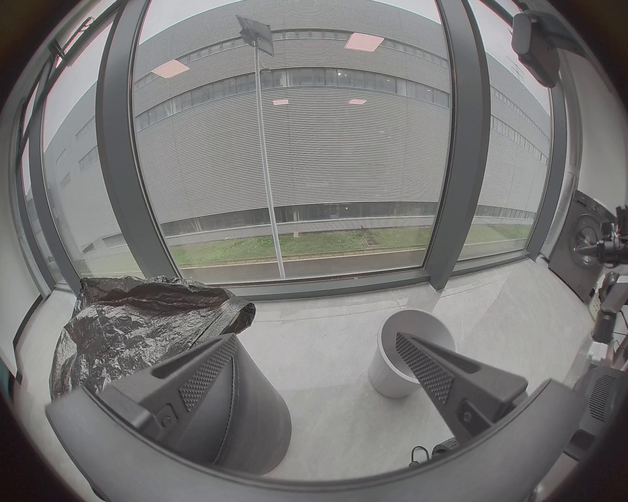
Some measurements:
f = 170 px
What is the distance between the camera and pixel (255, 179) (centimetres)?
59.1 centimetres
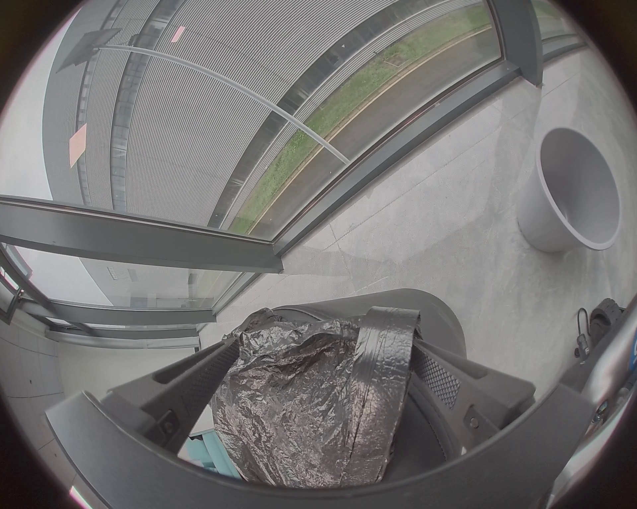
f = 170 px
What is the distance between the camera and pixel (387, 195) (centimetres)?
54.3 centimetres
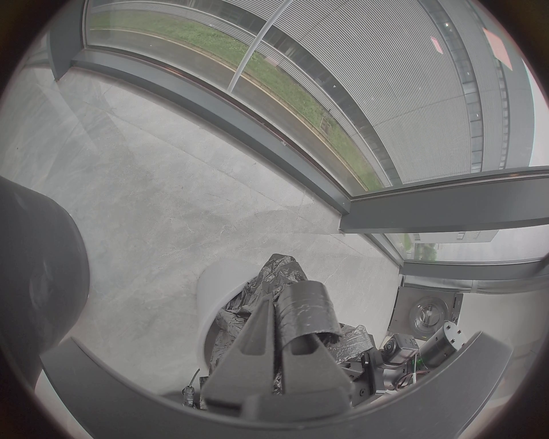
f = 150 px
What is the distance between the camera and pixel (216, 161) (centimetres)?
37.6 centimetres
